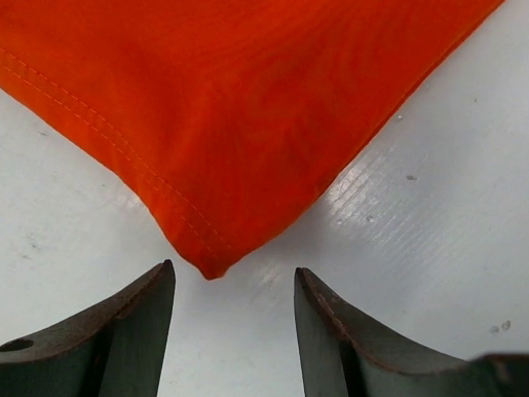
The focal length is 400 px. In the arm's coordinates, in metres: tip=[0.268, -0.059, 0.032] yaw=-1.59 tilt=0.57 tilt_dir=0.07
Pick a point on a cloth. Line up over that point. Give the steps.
Cloth: at (226, 94)
Where the gripper would land: (237, 258)
Gap right in the picture ~ -0.004 m
Gap up in the picture ~ 0.064 m
Picture right, in the arm's axes = (cos(yaw), sin(yaw)) = (cos(-1.59), sin(-1.59)) = (-0.019, -1.000)
Picture up, in the arm's axes = (-sin(yaw), cos(yaw)) = (1.000, -0.019)
Move = gap right * picture right + gap up * picture up = -0.004 * (-0.019, -1.000) + 0.064 * (1.000, -0.019) = (0.064, 0.003) m
Goal = tip + move = (0.268, -0.059) + (0.064, 0.003) = (0.332, -0.056) m
Distance to move = sqrt(0.064**2 + 0.003**2) = 0.064 m
Lined up to begin with (within 0.02 m)? 0.064 >= 0.02, so no
